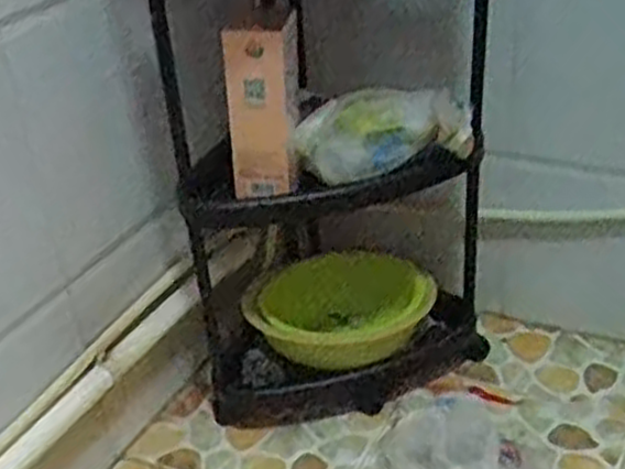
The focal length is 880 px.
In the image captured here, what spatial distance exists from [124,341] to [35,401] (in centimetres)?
12.0

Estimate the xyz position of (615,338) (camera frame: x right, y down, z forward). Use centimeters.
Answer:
(40.7, 13.9, 117.3)

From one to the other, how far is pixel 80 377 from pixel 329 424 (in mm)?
333

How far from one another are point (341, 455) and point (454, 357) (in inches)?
8.93

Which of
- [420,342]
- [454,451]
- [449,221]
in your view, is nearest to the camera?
[454,451]

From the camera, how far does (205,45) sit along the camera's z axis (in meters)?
0.88

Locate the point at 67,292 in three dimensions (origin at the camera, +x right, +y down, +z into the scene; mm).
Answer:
(-267, 63, 974)

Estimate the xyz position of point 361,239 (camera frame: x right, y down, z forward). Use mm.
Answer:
(66, 7, 1194)

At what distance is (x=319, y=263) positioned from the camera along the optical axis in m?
1.16

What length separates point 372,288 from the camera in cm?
113.8

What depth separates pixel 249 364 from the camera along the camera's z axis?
1151 mm

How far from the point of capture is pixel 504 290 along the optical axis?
123.6 centimetres

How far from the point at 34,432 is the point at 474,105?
615 millimetres

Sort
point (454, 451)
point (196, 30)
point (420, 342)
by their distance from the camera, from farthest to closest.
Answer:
point (420, 342), point (454, 451), point (196, 30)

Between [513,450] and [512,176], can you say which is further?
[512,176]

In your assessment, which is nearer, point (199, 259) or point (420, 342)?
point (199, 259)

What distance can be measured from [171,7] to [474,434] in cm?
59.0

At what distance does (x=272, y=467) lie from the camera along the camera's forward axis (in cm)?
111.0

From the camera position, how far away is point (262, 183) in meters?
0.98

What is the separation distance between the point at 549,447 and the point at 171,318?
48.8cm

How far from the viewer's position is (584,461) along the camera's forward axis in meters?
1.05

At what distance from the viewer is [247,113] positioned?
36.78 inches

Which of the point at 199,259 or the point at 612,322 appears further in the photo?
the point at 612,322
